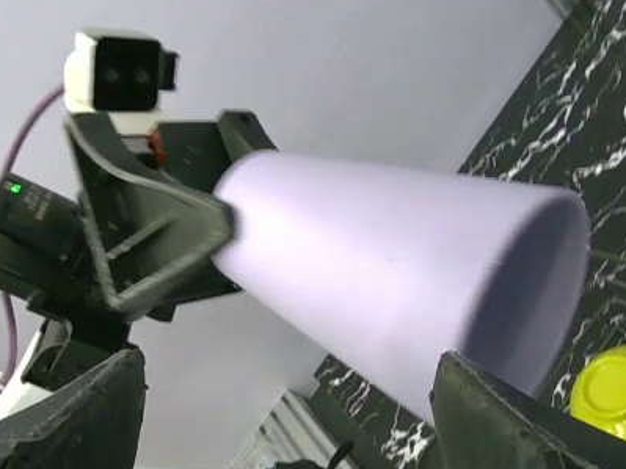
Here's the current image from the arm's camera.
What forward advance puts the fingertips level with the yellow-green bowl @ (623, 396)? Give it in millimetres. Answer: ~151 millimetres
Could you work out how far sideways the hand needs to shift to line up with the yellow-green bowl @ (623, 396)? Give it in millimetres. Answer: right by 259 millimetres
